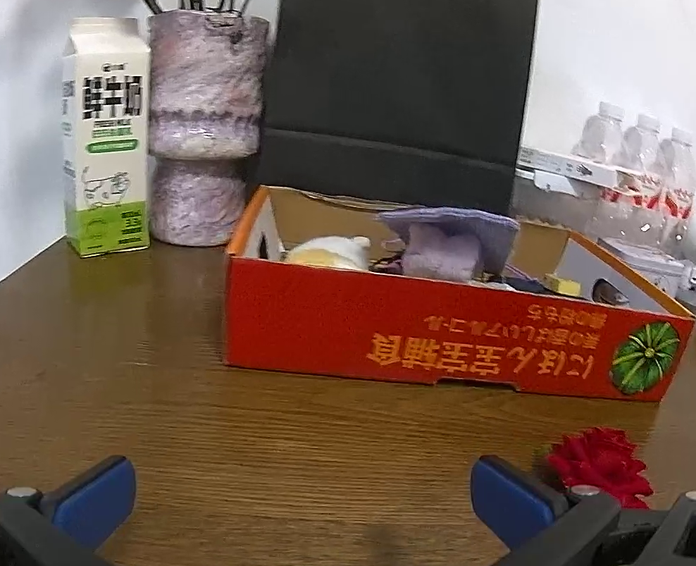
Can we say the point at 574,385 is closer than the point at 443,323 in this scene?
No

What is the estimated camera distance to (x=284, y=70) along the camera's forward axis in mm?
477

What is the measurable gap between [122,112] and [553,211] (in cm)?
45.2

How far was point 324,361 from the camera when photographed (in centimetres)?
31.5

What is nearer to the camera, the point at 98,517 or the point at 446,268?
the point at 98,517

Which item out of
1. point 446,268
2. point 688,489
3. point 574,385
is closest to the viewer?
point 688,489

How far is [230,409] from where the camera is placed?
276 mm

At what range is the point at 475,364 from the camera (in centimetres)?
32.2

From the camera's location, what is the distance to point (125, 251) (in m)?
0.488

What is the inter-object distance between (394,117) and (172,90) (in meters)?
0.213

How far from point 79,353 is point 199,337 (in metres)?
0.083

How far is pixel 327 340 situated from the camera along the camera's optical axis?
1.017 feet

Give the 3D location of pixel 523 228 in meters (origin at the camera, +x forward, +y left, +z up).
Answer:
(0.528, -0.183, 0.059)

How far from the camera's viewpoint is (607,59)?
1.917ft

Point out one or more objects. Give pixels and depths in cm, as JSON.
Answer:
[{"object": "cream plush toy", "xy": [327, 252], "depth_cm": 34.9}]

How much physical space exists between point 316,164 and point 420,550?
386mm

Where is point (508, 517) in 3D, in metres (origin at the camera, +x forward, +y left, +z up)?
(0.115, -0.040, -0.056)

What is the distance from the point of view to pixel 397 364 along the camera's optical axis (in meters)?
0.319
